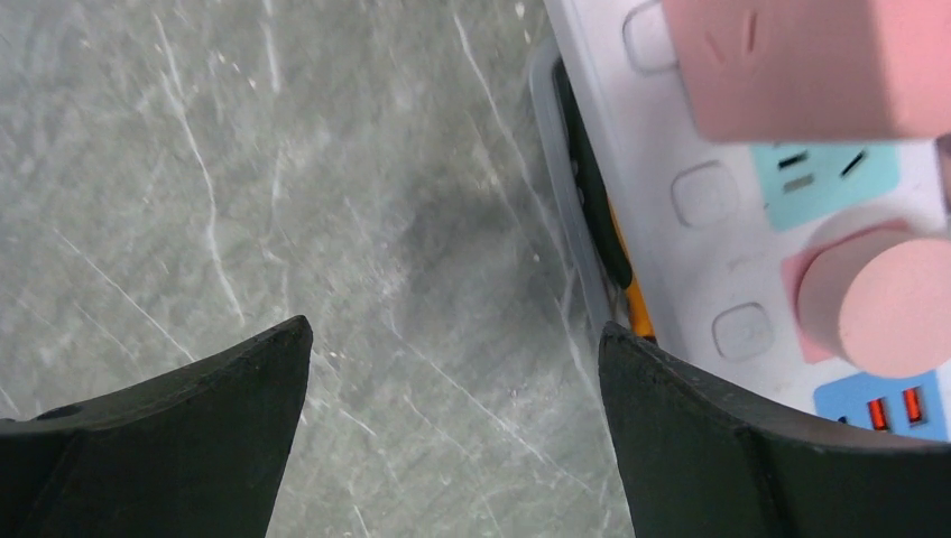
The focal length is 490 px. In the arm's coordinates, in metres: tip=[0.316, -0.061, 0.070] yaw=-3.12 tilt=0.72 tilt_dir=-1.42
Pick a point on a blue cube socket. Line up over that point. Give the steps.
Blue cube socket: at (820, 178)
Going straight down, the gripper lands at: (476, 289)
Error right in the picture ≈ 0.097 m
Error up in the picture ≈ 0.046 m
Picture right, in the arm's axes = (cos(yaw), sin(yaw)) = (cos(-3.12), sin(-3.12)) = (-1.000, -0.022)
Picture up, in the arm's axes = (-sin(yaw), cos(yaw)) = (0.022, -1.000)
Move = error right × picture right + error up × picture up = 0.097 × (-1.000, -0.022) + 0.046 × (0.022, -1.000) = (-0.096, -0.048) m
New position = tip + move = (0.316, -0.061) + (-0.096, -0.048) = (0.220, -0.109) m
Distance to move = √((-0.096)² + (-0.048)²) = 0.107 m
Lined up before the move (within 0.02 m)? 0.107 ≥ 0.02, so no
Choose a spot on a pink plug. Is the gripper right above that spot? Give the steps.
Pink plug: at (873, 302)
Going straight down, the gripper lands at: (476, 289)
Error right in the picture ≈ 0.106 m
Error up in the picture ≈ 0.017 m (measured parallel to the ground, though from here the point appears below the landing spot)
Picture right, in the arm's axes = (cos(yaw), sin(yaw)) = (cos(-3.12), sin(-3.12)) = (-1.000, -0.022)
Picture up, in the arm's axes = (-sin(yaw), cos(yaw)) = (0.022, -1.000)
Move = error right × picture right + error up × picture up = 0.106 × (-1.000, -0.022) + 0.017 × (0.022, -1.000) = (-0.106, -0.019) m
New position = tip + move = (0.316, -0.061) + (-0.106, -0.019) = (0.210, -0.080) m
Distance to move = √((-0.106)² + (-0.019)²) = 0.108 m
Lined up (within 0.02 m)? 0.108 ≥ 0.02, so no
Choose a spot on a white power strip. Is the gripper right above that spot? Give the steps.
White power strip: at (725, 210)
Going straight down, the gripper lands at: (476, 289)
Error right in the picture ≈ 0.074 m
Error up in the picture ≈ 0.037 m
Picture right, in the arm's axes = (cos(yaw), sin(yaw)) = (cos(-3.12), sin(-3.12)) = (-1.000, -0.022)
Picture up, in the arm's axes = (-sin(yaw), cos(yaw)) = (0.022, -1.000)
Move = error right × picture right + error up × picture up = 0.074 × (-1.000, -0.022) + 0.037 × (0.022, -1.000) = (-0.073, -0.039) m
New position = tip + move = (0.316, -0.061) + (-0.073, -0.039) = (0.243, -0.100) m
Distance to move = √((-0.073)² + (-0.039)²) = 0.083 m
Lined up (within 0.02 m)? 0.083 ≥ 0.02, so no
